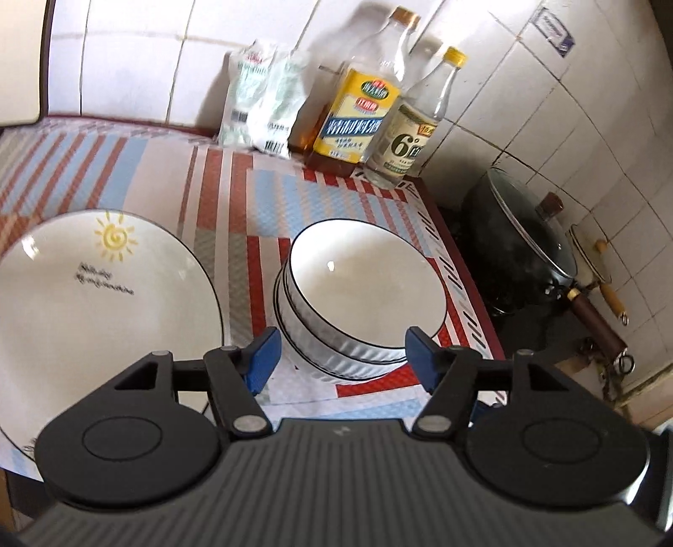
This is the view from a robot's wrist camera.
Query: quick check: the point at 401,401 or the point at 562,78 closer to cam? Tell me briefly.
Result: The point at 401,401 is in front.
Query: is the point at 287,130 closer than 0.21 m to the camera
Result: No.
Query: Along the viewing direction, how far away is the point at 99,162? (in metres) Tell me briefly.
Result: The depth is 0.278 m.
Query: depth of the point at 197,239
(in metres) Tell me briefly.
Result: About 0.287 m.
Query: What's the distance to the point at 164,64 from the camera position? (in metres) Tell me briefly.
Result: Around 0.302 m.
